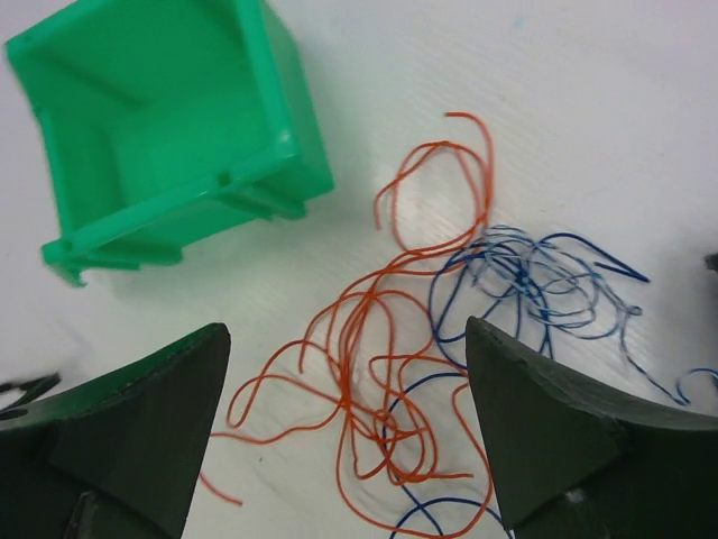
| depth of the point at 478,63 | 23 cm |
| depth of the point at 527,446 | 9 cm |
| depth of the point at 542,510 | 9 cm |
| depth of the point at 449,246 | 23 cm |
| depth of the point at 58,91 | 25 cm |
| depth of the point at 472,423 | 22 cm |
